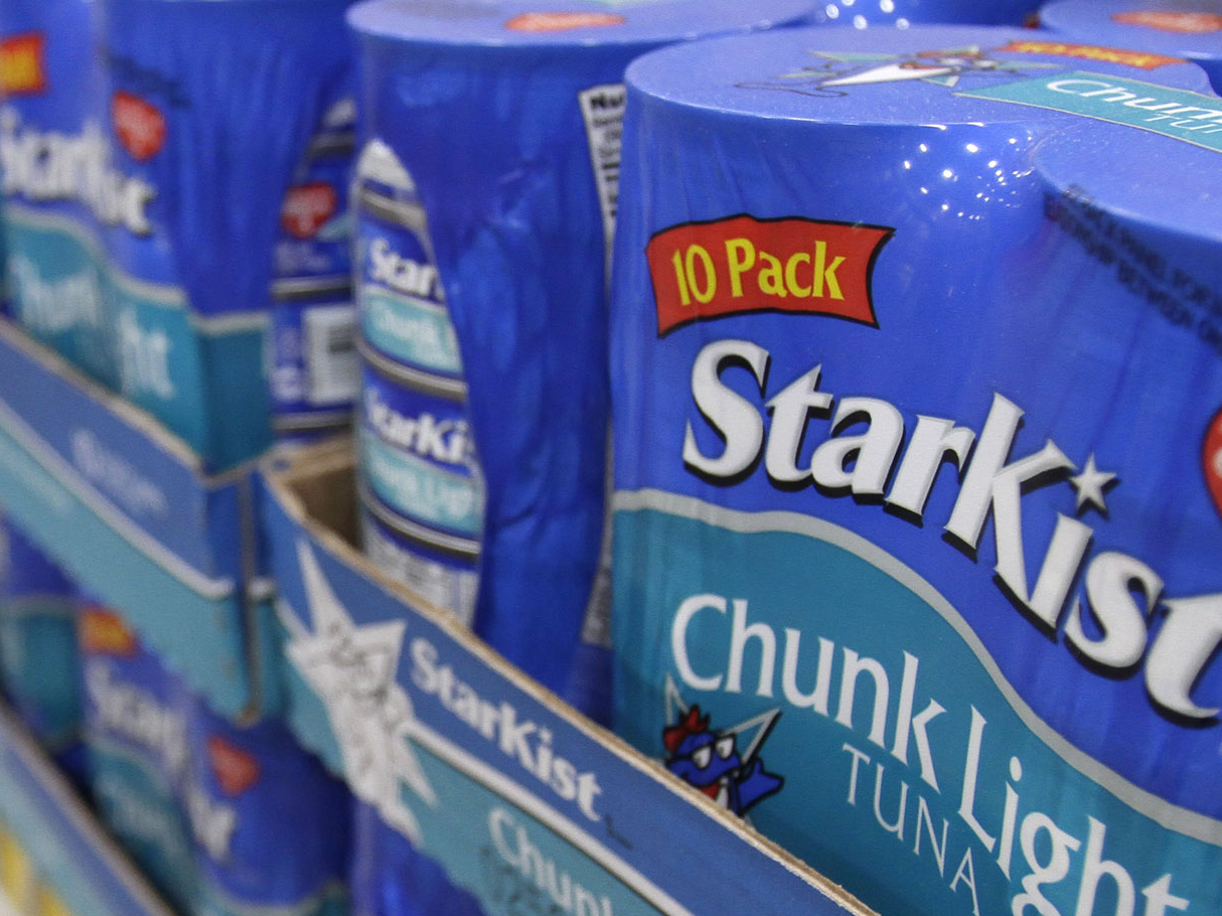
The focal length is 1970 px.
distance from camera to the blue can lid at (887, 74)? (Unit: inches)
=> 11.9 in
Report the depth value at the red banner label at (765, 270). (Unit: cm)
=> 28.6 cm
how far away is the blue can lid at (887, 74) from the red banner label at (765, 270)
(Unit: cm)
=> 4.0 cm
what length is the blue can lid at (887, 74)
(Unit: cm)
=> 8.8 cm
